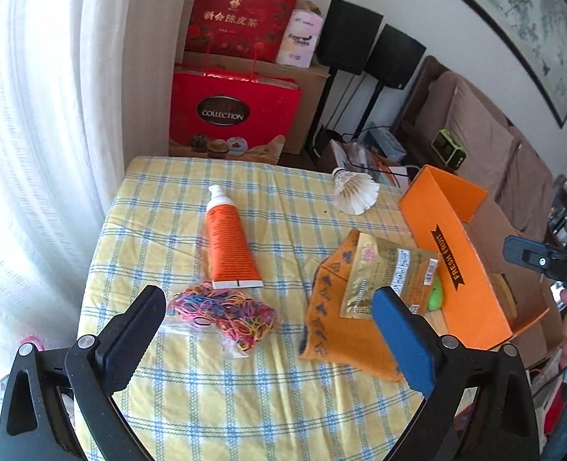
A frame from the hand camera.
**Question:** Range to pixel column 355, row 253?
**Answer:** 24.3 centimetres

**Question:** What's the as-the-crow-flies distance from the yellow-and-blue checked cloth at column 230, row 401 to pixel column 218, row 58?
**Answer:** 61.2 centimetres

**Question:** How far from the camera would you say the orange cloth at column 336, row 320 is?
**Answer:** 23.7 centimetres

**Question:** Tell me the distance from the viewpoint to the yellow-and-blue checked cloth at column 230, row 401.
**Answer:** 16.7 centimetres

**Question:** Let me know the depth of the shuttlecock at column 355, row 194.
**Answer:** 37.2 centimetres

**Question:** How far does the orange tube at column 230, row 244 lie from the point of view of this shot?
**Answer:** 23.8 centimetres

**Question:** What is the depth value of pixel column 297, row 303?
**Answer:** 24.4 centimetres

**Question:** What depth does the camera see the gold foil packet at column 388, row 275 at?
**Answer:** 24.6 centimetres

